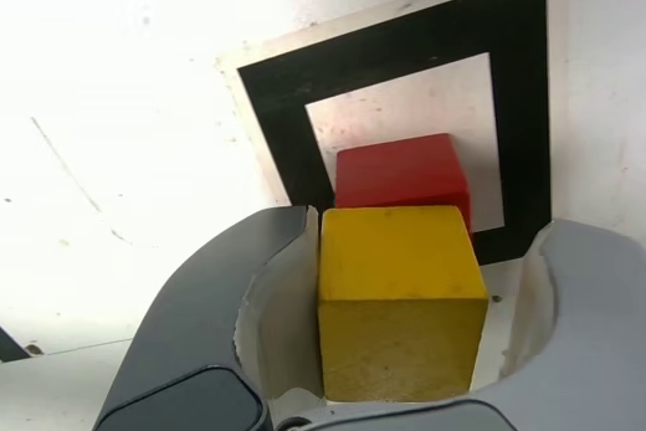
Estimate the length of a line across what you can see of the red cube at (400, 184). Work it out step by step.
Real span ~ 4.1 cm
Edge pixels: (336, 184), (467, 184)
Apparent span = 467 - 336 = 131 px
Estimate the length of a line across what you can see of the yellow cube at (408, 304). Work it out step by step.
Real span ~ 3.9 cm
Edge pixels: (318, 304), (487, 304)
Apparent span = 487 - 318 = 169 px
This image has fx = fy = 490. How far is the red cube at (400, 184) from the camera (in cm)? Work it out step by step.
Distance = focal length * real span / apparent span = 490 * 4.1 / 131 = 15.3 cm
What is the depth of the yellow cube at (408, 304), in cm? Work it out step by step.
Distance = focal length * real span / apparent span = 490 * 3.9 / 169 = 11.3 cm
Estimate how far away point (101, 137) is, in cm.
17.9
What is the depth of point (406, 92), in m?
0.16
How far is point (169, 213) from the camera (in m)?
0.20
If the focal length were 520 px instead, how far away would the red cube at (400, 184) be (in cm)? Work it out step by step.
Distance = focal length * real span / apparent span = 520 * 4.1 / 131 = 16.3 cm
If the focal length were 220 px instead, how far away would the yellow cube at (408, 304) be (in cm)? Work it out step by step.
Distance = focal length * real span / apparent span = 220 * 3.9 / 169 = 5.1 cm
